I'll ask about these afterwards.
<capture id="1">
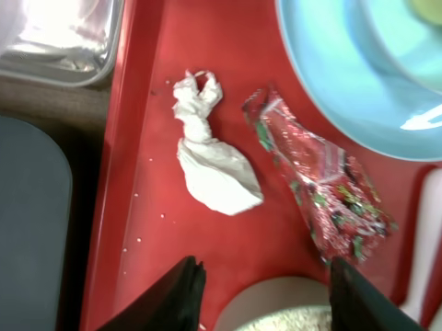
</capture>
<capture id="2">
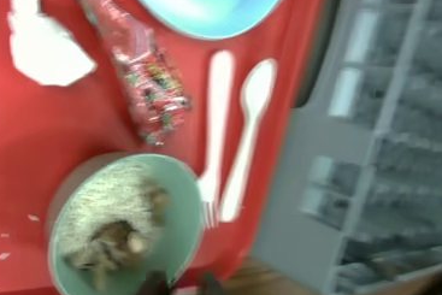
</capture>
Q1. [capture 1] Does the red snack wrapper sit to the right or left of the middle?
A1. Right.

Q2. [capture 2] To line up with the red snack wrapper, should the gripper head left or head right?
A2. Left.

